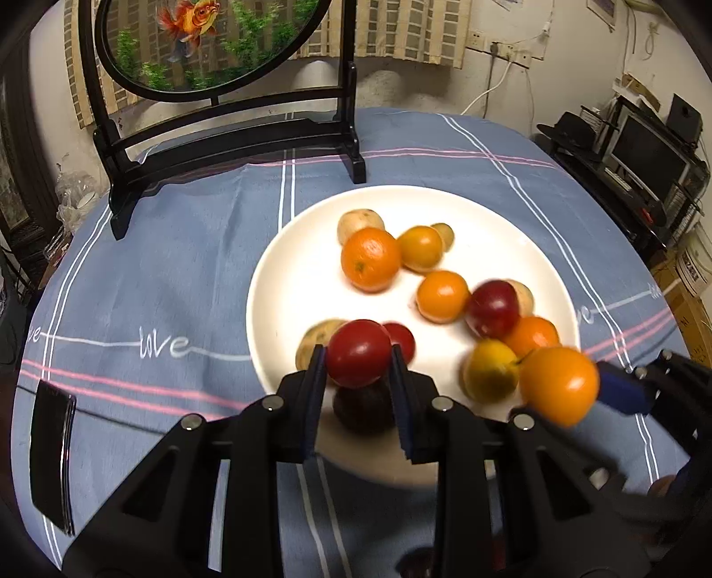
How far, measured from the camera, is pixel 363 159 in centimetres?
32.1

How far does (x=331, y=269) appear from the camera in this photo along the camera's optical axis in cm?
22.4

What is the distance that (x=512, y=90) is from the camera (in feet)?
2.620

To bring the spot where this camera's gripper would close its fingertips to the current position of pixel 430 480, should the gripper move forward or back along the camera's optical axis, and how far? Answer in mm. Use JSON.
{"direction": "back", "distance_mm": 21}

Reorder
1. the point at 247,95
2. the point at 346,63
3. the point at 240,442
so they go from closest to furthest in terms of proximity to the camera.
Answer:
the point at 240,442
the point at 346,63
the point at 247,95

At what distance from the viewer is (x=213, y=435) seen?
6.5cm

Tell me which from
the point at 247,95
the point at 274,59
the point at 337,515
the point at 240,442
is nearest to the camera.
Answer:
the point at 240,442

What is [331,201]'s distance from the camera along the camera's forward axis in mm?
240

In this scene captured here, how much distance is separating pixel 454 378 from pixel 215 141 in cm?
38.0

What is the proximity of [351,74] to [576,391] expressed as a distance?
14.17 inches

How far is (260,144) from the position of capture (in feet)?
1.041

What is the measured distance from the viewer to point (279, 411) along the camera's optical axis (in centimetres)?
7.4

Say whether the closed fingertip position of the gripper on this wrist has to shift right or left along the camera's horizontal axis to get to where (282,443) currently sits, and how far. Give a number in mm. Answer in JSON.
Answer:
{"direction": "left", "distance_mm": 20}

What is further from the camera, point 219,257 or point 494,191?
point 494,191

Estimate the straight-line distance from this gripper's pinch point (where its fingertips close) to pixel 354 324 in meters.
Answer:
0.024

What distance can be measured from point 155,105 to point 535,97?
5.128ft

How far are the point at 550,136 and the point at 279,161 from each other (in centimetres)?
113.7

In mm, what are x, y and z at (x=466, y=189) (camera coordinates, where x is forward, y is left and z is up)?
(311, -139, 117)

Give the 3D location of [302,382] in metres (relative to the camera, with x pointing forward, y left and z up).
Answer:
(0.091, 0.019, -0.036)

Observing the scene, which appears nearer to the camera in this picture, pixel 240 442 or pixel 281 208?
pixel 240 442

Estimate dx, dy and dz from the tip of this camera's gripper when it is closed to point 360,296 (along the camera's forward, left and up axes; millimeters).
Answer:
(83, -4, 24)

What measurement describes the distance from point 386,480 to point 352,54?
0.406 meters

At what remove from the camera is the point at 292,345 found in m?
0.177

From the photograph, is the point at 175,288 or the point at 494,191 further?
the point at 494,191

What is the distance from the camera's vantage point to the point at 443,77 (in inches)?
30.52

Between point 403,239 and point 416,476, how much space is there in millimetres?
168

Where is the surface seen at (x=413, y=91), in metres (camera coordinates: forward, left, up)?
(0.826, -0.216, 0.713)
